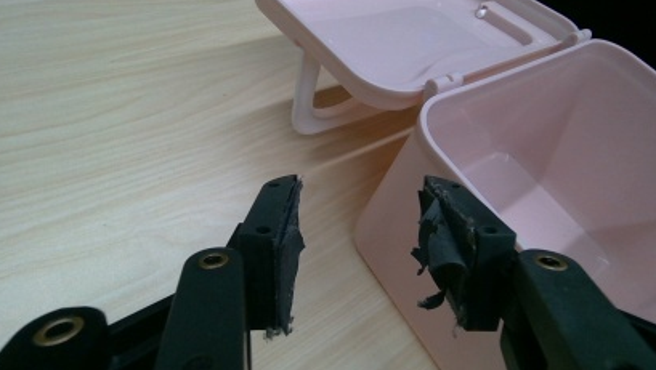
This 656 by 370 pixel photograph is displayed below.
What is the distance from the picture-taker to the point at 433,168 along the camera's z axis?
157 millimetres

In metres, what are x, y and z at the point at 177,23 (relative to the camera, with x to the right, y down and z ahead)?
(-0.149, -0.160, 0.345)

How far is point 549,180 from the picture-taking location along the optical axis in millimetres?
323

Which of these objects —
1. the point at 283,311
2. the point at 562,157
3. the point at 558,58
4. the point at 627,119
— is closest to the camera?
the point at 283,311

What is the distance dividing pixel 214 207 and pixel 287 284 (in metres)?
0.182

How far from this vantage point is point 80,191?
23.4 cm

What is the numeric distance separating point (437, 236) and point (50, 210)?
0.805 ft

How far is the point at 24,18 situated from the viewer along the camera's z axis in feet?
0.997

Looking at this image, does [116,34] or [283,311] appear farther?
[116,34]

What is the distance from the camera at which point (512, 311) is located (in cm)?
7.2

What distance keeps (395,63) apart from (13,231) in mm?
263

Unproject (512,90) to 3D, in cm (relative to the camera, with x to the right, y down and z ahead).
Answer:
(11.9, -6.1, 22.3)

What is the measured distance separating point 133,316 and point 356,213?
21.6 cm

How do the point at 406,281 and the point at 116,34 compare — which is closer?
the point at 406,281

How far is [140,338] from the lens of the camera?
65 mm

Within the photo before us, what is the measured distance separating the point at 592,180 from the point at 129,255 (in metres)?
0.363

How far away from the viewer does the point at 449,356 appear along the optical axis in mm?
206

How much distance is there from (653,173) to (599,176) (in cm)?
3.5

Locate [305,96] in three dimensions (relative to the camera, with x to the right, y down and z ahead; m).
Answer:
(-0.016, -0.062, 0.247)

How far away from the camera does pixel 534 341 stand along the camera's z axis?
2.62 inches

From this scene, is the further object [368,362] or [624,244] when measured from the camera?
[624,244]

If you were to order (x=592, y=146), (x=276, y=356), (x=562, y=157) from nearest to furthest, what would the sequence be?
1. (x=276, y=356)
2. (x=592, y=146)
3. (x=562, y=157)

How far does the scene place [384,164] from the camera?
1.011ft
